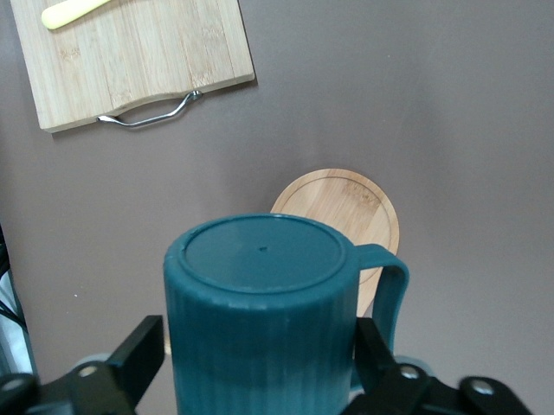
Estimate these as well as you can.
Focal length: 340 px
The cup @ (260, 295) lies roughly 69 mm from the fingertips.
